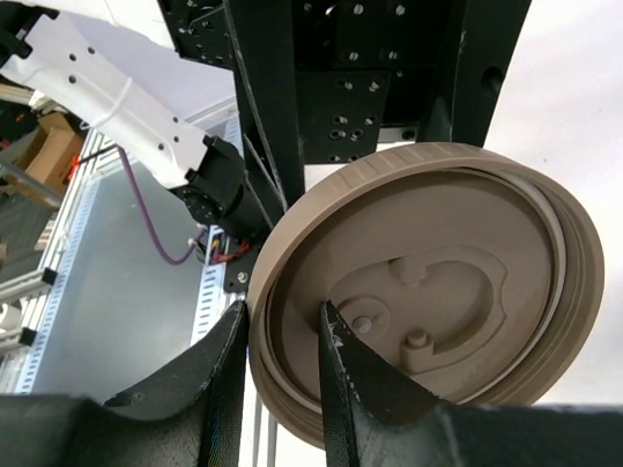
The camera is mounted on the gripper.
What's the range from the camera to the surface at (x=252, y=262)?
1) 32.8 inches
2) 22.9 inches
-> 2)
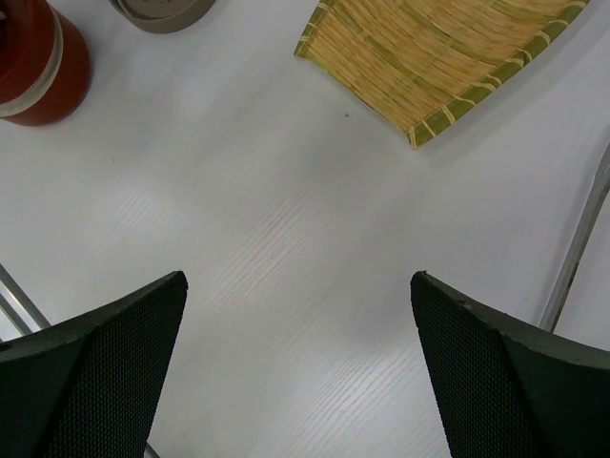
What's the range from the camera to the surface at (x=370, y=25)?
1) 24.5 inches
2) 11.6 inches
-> 2)
